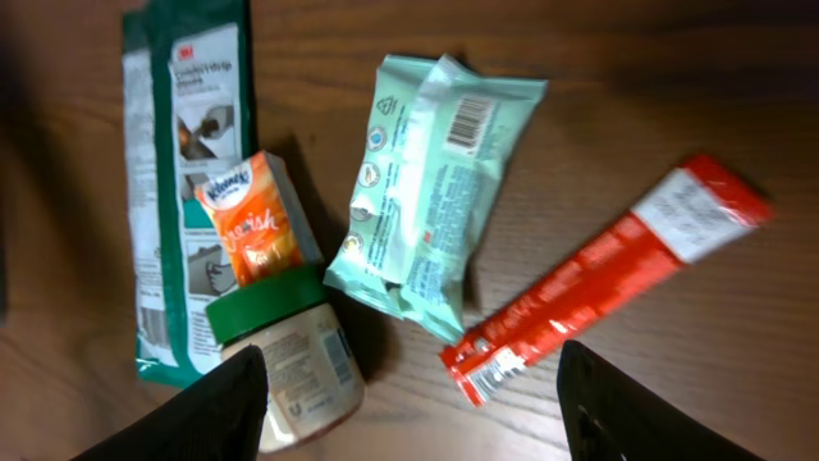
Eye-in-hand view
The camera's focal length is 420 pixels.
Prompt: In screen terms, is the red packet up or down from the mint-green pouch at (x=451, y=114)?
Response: down

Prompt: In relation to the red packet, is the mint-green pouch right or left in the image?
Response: left

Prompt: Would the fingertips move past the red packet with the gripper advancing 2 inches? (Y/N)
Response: N

